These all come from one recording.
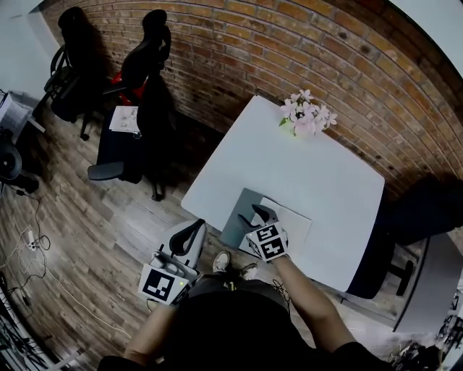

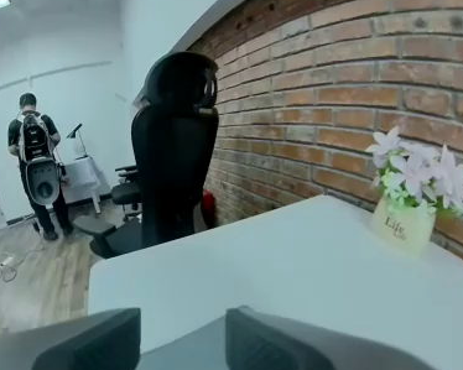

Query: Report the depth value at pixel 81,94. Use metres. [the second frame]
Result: 2.18
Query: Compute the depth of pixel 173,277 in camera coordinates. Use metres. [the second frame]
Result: 0.22
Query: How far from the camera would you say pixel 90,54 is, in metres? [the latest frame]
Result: 2.16
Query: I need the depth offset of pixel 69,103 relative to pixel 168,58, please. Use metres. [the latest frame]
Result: 1.63
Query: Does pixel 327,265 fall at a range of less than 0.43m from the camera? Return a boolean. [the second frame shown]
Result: true
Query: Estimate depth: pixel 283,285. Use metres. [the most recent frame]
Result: 0.23
